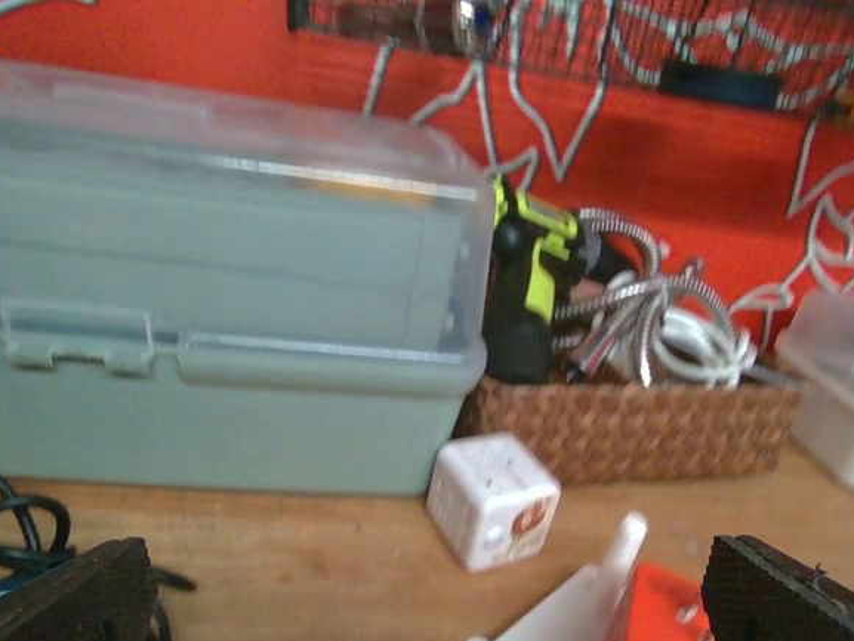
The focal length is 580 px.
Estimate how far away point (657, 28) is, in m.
0.478
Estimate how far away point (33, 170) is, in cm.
26.5
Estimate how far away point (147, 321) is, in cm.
28.9
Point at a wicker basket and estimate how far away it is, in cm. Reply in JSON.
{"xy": [601, 433], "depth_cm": 39.8}
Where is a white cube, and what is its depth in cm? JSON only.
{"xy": [493, 496], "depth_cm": 31.8}
